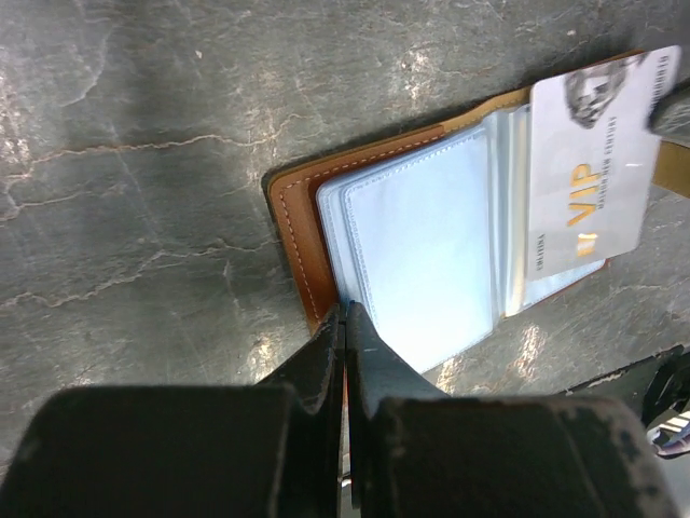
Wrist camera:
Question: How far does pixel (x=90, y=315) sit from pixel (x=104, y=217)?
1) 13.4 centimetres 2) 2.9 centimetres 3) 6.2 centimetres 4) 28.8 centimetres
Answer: 2

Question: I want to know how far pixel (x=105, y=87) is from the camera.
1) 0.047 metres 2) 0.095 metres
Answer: 2

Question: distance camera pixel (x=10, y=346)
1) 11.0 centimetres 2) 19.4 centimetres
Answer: 1

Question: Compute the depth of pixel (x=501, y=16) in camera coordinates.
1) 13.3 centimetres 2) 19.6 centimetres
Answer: 1

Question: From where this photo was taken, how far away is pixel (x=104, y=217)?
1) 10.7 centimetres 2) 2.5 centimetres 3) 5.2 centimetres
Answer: 1

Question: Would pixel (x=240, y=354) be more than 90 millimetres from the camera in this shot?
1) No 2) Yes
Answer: 2

